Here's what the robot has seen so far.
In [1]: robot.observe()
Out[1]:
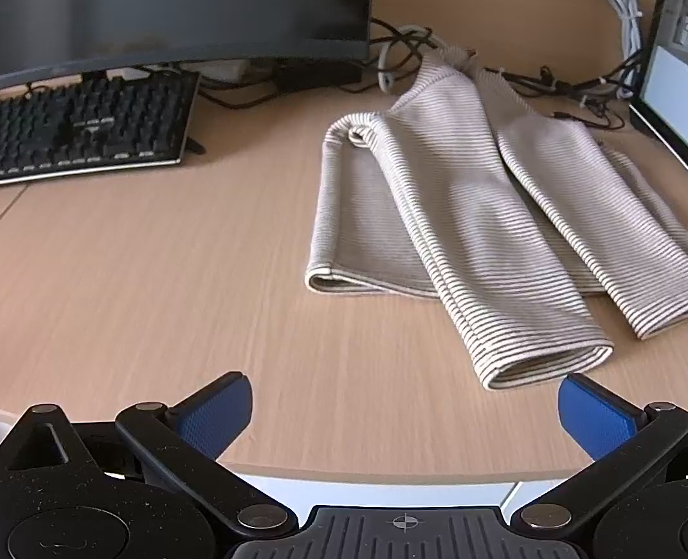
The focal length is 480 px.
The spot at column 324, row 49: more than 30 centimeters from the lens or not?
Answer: Yes.
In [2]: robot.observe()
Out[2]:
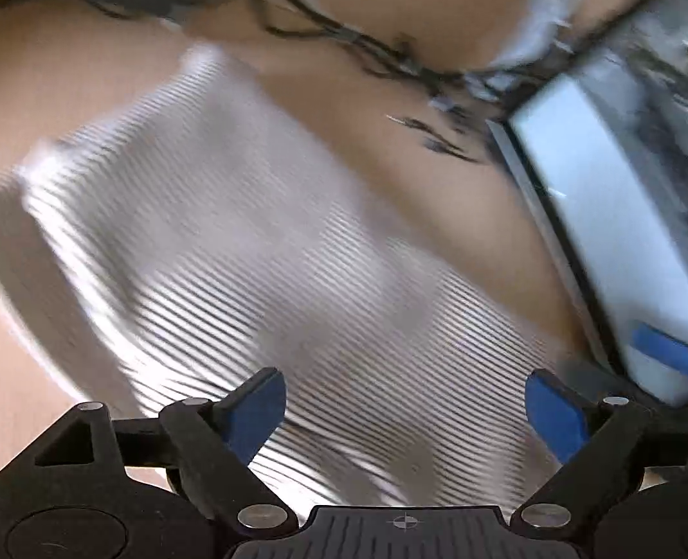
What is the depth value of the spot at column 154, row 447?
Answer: Approximately 8.6 centimeters.
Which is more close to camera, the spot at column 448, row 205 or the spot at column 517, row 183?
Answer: The spot at column 448, row 205.
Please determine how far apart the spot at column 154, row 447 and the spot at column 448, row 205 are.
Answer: Approximately 31.9 centimeters.
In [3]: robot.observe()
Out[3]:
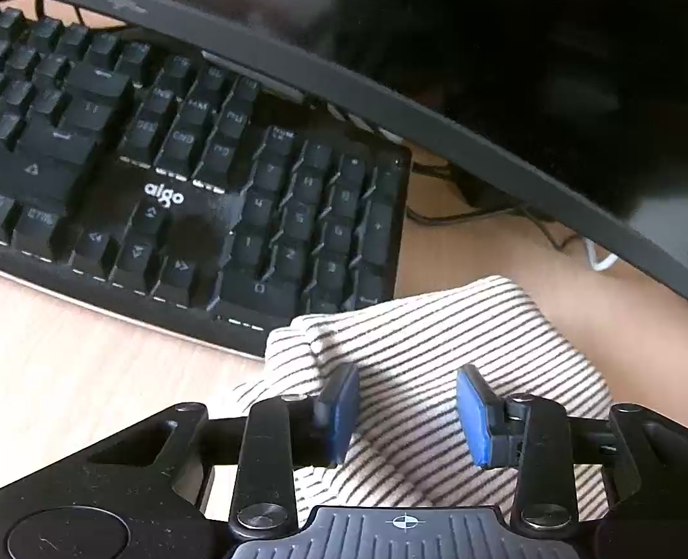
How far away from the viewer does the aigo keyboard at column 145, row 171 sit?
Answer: Approximately 19.3 centimeters.
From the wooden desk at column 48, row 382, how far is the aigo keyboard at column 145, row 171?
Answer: Approximately 9.8 centimeters.
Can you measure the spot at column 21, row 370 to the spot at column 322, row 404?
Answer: Approximately 13.3 centimeters.
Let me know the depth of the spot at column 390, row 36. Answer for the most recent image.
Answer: Approximately 17.2 centimeters.
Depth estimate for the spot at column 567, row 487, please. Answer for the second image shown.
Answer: Approximately 6.3 centimeters.
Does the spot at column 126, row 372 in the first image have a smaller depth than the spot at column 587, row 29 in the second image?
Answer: Yes.
